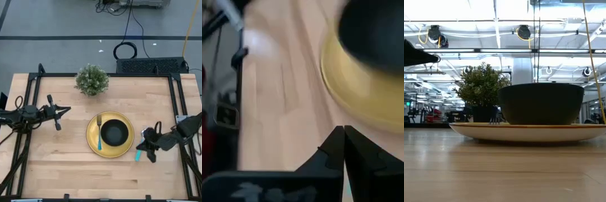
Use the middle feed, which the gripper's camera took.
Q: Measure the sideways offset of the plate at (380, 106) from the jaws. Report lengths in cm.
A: 5.2 centimeters right or so.
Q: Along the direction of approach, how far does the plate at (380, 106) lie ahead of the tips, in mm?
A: That'd be 94 millimeters.
